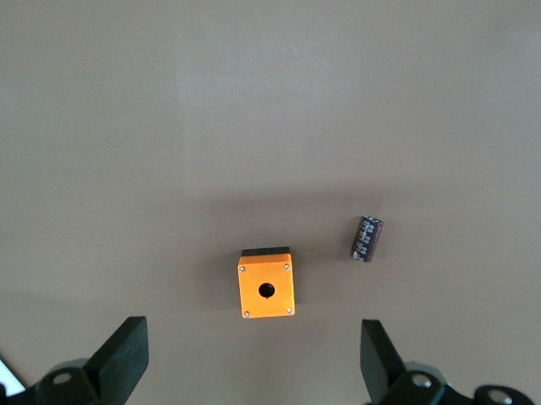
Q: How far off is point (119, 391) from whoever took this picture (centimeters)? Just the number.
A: 12.8
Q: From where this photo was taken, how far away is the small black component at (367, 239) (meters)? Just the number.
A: 0.510
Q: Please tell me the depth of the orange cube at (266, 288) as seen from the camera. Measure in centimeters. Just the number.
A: 50.7
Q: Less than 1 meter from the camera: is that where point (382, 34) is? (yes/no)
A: Yes.
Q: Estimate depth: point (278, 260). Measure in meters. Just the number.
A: 0.487
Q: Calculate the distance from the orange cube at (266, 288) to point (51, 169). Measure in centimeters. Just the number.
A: 34.8
